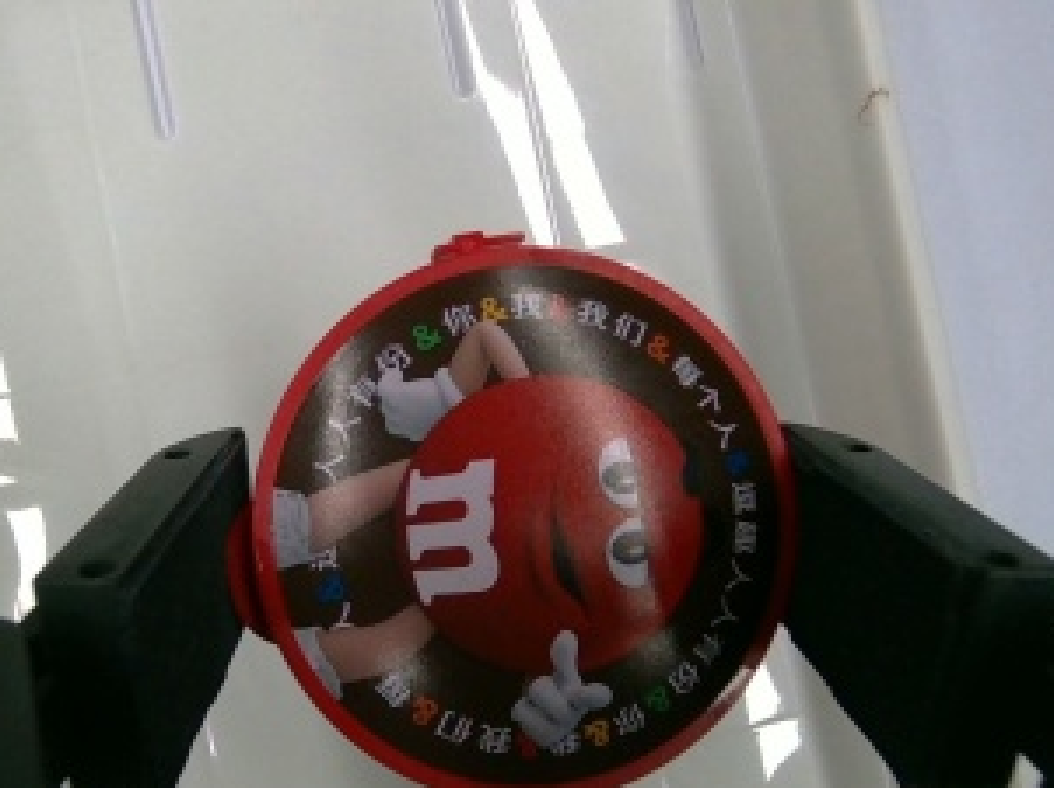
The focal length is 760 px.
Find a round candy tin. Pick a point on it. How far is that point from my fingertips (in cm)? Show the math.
Where the fingertips would meet: at (503, 464), depth ≈ 11.2 cm
Round candy tin: at (527, 527), depth ≈ 8.5 cm
Ahead = object depth - fingertip depth = 8.5 - 11.2 = -2.7 cm
Right of the fingertips ≈ 0.1 cm
Down from the fingertips ≈ 0.5 cm
Total distance = √(ahead² + right² + down²) = √((-2.7)² + 0.1² + 0.5²) = 2.7 cm
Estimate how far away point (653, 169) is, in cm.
17.3
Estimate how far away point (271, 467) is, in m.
0.071
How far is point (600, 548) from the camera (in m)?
0.087
